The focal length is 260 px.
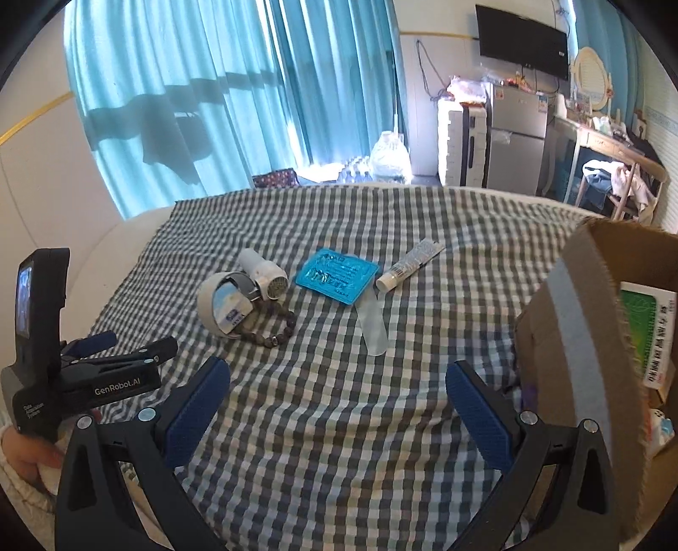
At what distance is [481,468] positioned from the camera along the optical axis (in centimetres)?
15.9

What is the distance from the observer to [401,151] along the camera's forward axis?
137.0cm

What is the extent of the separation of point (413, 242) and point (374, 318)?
5.42 inches

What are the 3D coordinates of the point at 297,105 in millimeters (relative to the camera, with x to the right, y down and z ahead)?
(-326, -1414, 1700)

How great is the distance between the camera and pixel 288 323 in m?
0.305

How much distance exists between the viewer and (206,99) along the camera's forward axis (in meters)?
0.951

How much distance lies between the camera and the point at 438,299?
0.283m

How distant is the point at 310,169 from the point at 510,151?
5.035 feet

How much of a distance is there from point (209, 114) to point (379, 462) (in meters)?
1.477

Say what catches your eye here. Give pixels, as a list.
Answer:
- green-and-white carton (648, 335)
- clear tube (372, 320)
- cardboard box (593, 339)

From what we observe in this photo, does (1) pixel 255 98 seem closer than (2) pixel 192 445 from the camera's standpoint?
No

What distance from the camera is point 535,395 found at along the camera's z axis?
159mm

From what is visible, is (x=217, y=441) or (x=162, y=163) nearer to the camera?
(x=217, y=441)

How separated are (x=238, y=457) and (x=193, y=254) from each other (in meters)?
0.357

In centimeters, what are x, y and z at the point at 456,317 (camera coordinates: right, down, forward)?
(12.8, 3.6, 26.4)

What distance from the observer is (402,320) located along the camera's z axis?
10.88 inches

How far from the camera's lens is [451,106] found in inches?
45.23

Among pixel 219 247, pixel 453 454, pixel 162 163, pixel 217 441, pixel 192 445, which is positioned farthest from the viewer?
pixel 162 163
